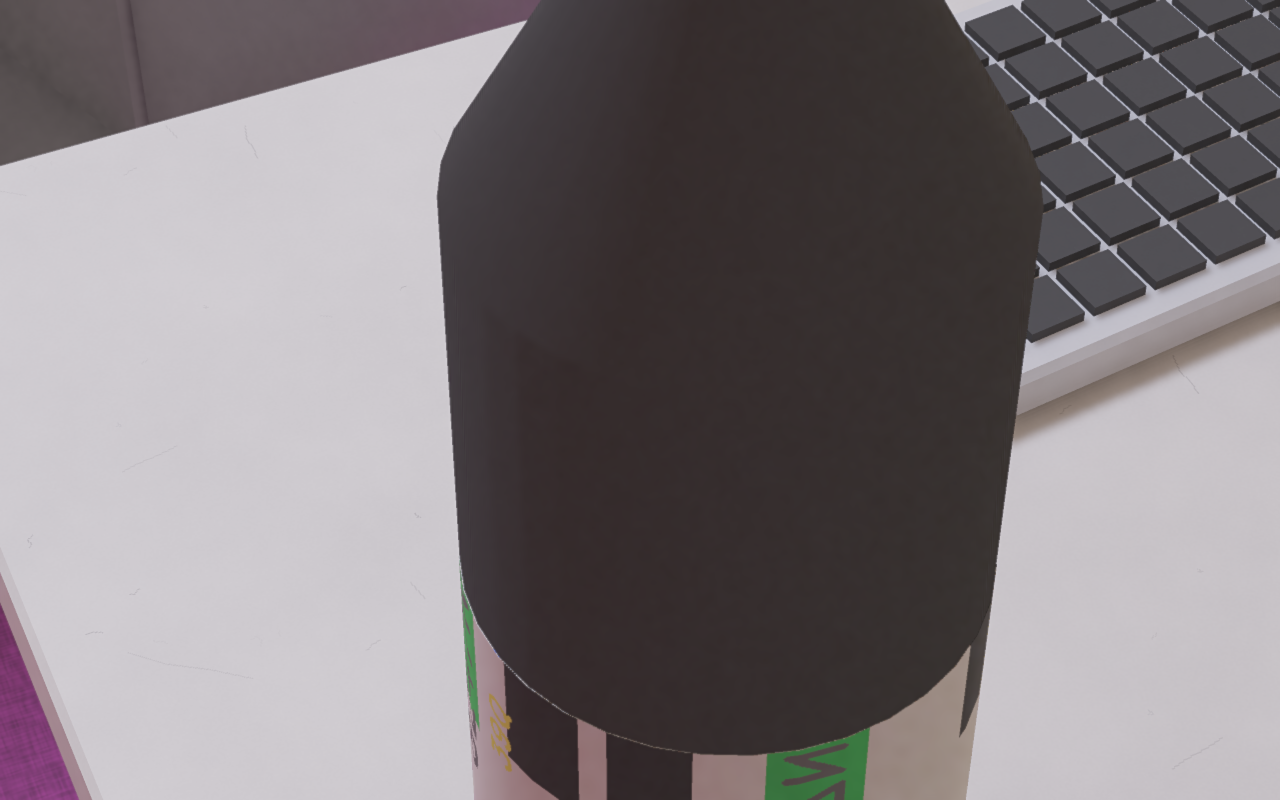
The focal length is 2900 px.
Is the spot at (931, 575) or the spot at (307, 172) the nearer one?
the spot at (931, 575)

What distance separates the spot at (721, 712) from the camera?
43.8 cm

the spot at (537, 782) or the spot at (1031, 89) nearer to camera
the spot at (537, 782)

